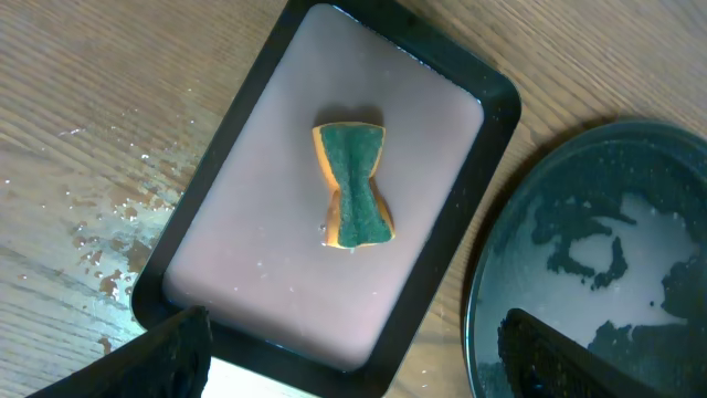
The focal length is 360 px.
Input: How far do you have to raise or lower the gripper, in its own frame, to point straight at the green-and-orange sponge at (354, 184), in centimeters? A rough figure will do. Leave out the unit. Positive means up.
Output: -3
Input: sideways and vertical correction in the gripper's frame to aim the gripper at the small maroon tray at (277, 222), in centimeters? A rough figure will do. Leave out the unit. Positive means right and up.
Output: [-6, -6]
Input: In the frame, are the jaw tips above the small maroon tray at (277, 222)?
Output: no
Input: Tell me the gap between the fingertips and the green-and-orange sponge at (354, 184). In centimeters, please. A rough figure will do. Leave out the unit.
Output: 17
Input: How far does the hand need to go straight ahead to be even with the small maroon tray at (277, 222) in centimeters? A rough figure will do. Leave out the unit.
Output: 17
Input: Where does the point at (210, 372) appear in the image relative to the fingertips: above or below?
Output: below
